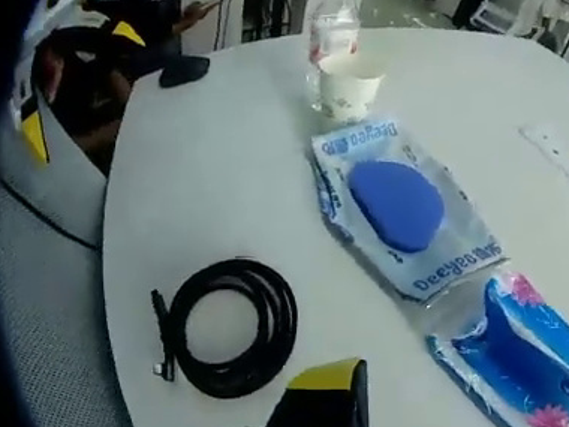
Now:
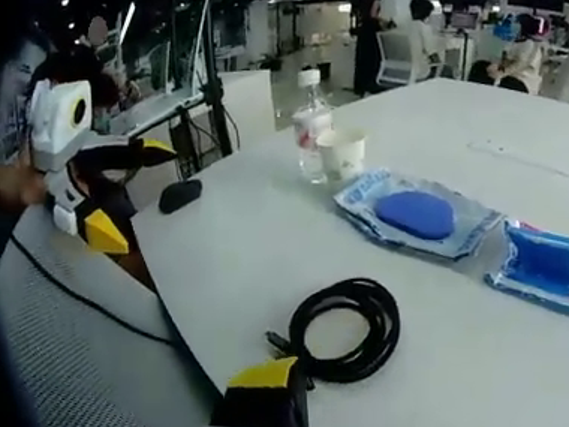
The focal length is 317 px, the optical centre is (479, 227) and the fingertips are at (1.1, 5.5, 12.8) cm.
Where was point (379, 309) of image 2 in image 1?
[274, 321]
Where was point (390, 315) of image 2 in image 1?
[281, 336]
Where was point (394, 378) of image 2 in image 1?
[252, 412]
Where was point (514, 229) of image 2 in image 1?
[496, 296]
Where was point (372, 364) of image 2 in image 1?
[234, 384]
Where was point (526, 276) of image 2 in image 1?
[482, 360]
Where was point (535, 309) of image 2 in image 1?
[471, 409]
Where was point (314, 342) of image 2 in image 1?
[195, 328]
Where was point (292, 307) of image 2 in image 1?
[192, 270]
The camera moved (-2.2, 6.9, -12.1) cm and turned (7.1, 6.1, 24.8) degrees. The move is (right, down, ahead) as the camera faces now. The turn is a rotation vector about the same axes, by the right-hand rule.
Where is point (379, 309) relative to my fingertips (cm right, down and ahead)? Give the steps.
Same point in image 1: (274, 321)
Lens distortion: too large to triangulate
Estimated depth ≈ 27.5 cm
Right of the camera ≈ -9.3 cm
Down from the camera ≈ 7.6 cm
Offset = (right, down, depth) − fingertips = (-9.3, 7.6, 27.5) − (1.1, 5.5, 12.8) = (-10.4, 2.1, 14.7) cm
Between the fingers? no
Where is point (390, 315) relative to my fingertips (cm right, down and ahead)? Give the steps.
Same point in image 1: (281, 336)
Lens distortion: too large to triangulate
Estimated depth ≈ 27.0 cm
Right of the camera ≈ -8.1 cm
Down from the camera ≈ 7.9 cm
Offset = (right, down, depth) − fingertips = (-8.1, 7.9, 27.0) − (1.1, 5.5, 12.8) = (-9.2, 2.4, 14.2) cm
Between the fingers? no
